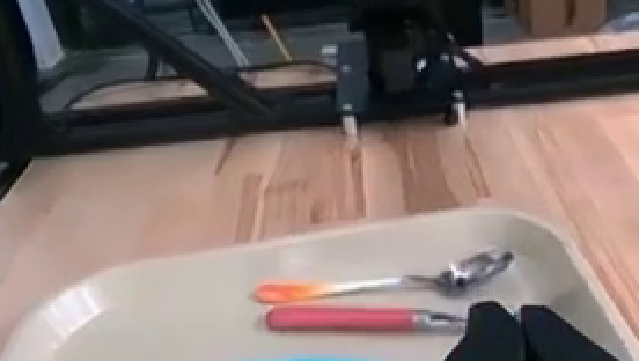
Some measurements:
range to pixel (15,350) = 0.466m
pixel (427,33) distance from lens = 0.734m
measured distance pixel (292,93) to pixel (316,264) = 0.288m
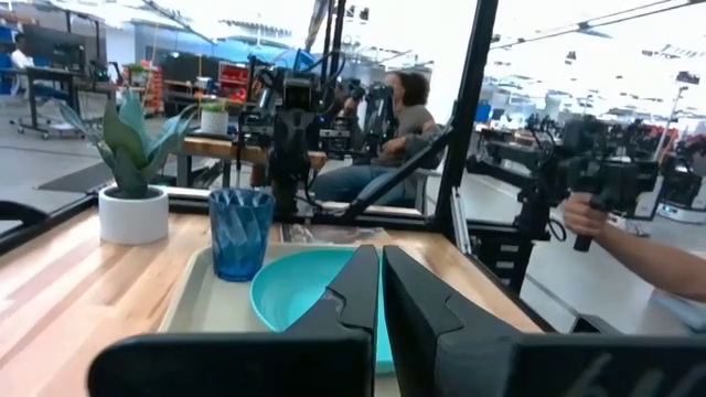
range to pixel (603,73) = 4.553m
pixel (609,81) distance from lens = 4.561m
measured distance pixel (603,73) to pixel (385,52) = 2.828m
